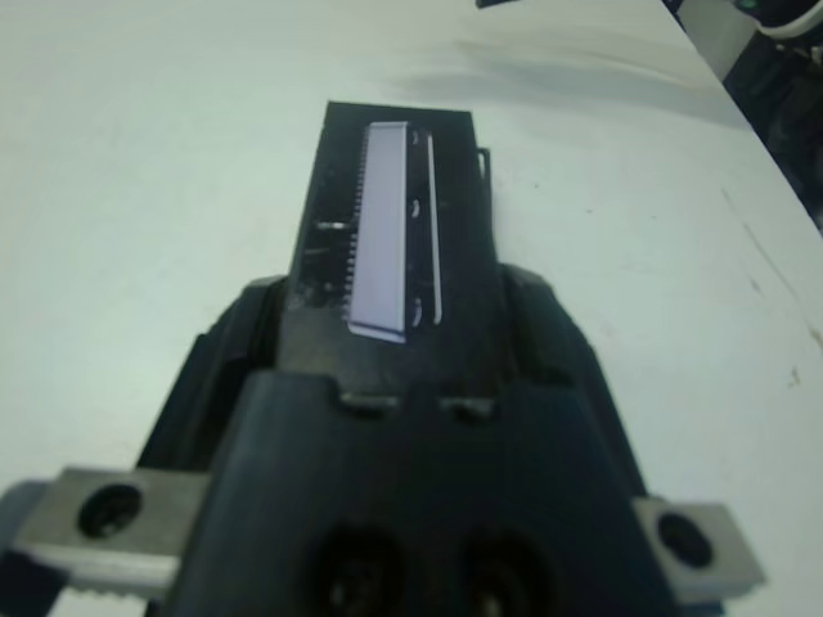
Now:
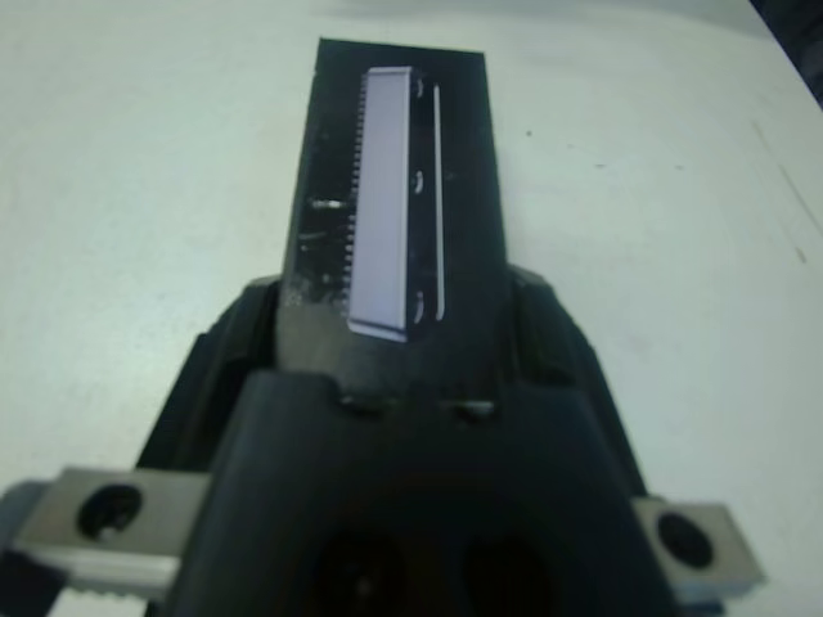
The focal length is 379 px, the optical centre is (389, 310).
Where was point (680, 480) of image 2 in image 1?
[633, 418]
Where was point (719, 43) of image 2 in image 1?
[702, 134]
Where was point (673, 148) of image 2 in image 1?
[650, 203]
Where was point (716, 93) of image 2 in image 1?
[693, 168]
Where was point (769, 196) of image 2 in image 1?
[730, 241]
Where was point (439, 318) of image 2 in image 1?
moved
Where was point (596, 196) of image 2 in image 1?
[584, 228]
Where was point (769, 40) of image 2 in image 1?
[750, 133]
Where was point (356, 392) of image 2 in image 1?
moved
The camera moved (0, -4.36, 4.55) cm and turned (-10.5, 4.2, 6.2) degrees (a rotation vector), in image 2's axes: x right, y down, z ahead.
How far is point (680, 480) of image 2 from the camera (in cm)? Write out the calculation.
Match in image 1: (633, 418)
Lens distortion: small
Without the rotation = (633, 418) rotated by (10.5, -4.2, -6.2) degrees = (595, 320)
Disparity in y = 320 - 480 = -160 px
Pixels from centre = 320 - 310 = 10 px
Depth = (focal length · move down - pixels from centre · move ahead) / disparity = (379 · (-4.36) - 10 · 4.55) / (-160) = (-1652.44 - 45.5) / (-160) = -1697.94 / (-160) = 10.6 cm
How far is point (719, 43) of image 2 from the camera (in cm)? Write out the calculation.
Match in image 1: (702, 134)
Lens distortion: too large to triangulate
Depth ≈ 20.2 cm
